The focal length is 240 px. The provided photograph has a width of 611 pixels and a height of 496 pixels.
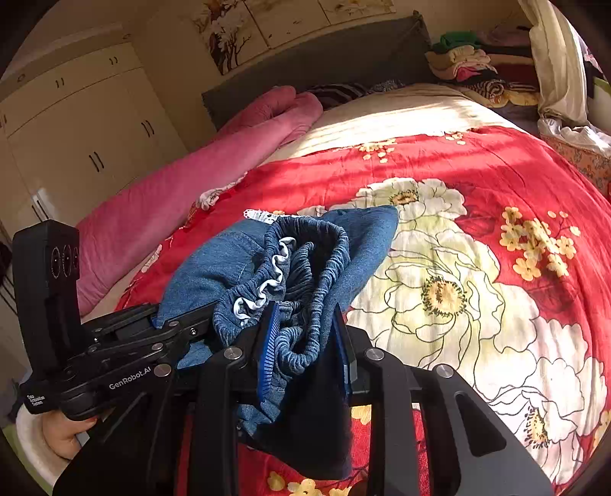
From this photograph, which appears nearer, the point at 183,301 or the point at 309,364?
the point at 309,364

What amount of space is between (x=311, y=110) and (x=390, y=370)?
1.305 metres

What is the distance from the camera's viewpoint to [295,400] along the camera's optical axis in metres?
0.095

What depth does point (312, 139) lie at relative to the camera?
74.2 cm

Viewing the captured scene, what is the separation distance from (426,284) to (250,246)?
151 millimetres

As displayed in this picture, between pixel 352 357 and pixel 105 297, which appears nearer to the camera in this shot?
pixel 352 357

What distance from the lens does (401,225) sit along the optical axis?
0.248 meters

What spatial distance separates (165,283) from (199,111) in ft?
8.384

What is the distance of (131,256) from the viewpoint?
54.3cm

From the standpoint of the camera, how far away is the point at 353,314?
0.193m

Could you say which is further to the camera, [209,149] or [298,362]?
[209,149]

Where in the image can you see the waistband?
[325,275]

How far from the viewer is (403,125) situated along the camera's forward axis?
1.762 feet

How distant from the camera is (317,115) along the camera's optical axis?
1.095 metres

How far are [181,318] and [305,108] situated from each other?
1249 mm

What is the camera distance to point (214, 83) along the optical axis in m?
1.851

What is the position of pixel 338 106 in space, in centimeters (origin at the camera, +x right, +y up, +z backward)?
(21.6, 89.3, -123.7)

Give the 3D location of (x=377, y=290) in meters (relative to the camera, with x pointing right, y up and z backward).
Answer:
(0.065, -0.035, -0.199)
